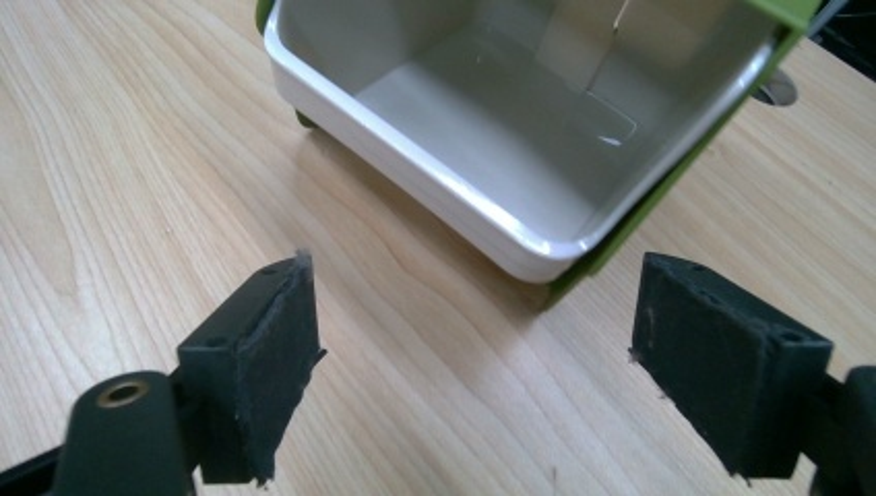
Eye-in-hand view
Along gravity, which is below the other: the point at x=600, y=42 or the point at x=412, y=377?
The point at x=412, y=377.
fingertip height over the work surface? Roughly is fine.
0.07 m.
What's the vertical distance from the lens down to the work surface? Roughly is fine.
0.17 m.
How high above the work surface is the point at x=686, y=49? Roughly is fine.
0.06 m.
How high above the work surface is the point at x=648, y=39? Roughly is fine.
0.05 m.
